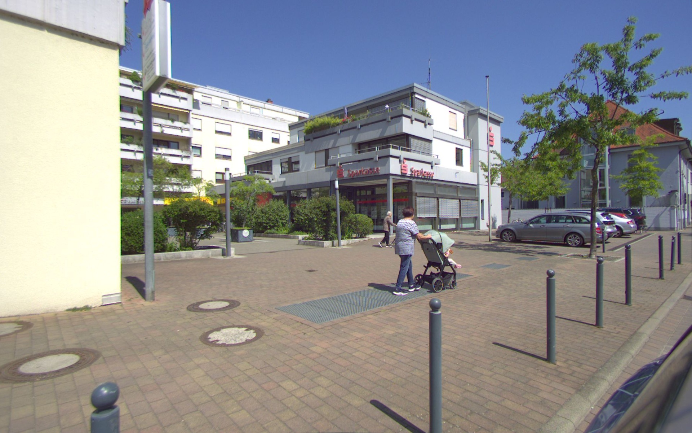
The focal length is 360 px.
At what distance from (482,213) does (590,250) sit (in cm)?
1486

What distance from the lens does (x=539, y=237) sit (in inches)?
650

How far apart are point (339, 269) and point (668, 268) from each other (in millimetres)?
8793

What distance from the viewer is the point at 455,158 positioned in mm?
26963

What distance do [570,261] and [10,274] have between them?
12781 millimetres

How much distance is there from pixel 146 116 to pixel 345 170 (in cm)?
1782

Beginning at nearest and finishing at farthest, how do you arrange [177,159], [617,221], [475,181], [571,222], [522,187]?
[571,222]
[617,221]
[522,187]
[475,181]
[177,159]

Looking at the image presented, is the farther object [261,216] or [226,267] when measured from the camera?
[261,216]

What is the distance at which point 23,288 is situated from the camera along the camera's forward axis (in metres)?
4.80

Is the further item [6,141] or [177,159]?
[177,159]

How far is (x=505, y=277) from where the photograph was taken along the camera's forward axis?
823 centimetres

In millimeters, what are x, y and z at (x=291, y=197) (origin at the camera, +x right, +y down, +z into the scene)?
(-4342, -1207, 31320)

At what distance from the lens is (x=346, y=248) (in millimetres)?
15049

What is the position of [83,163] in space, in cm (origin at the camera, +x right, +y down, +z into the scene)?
(-382, -69, 529)

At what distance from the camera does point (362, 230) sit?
1886 cm

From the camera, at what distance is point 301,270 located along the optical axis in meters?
8.99

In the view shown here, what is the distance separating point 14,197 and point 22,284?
1.11 metres

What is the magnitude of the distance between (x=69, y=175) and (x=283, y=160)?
2703cm

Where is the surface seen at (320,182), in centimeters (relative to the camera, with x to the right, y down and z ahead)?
(-142, -202, 2490)

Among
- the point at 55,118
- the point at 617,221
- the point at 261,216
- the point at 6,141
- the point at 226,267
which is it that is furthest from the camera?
the point at 261,216

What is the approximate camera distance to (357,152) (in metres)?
26.0

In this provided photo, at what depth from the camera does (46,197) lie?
500cm
